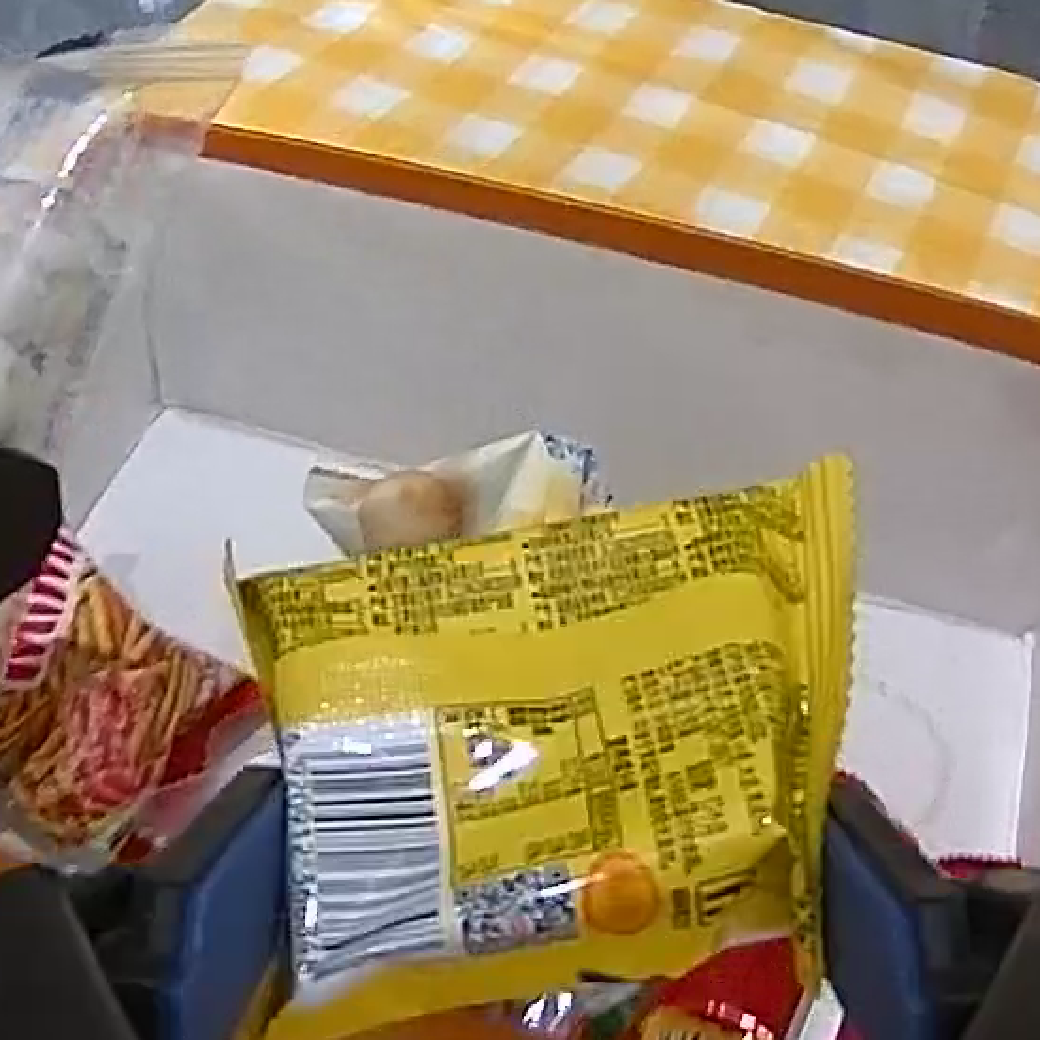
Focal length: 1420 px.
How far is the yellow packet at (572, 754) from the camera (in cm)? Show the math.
Real size ≈ 5.6 cm
Edge pixels: (287, 795), (842, 716)
Size in pixels = √((842 - 287)² + (795 - 716)²) = 561 px
Depth = focal length × real size / size in pixels = 1420 × 5.6 / 561 = 14.2 cm
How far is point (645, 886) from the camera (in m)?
0.129
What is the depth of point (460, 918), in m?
0.128
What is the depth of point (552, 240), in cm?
36.1
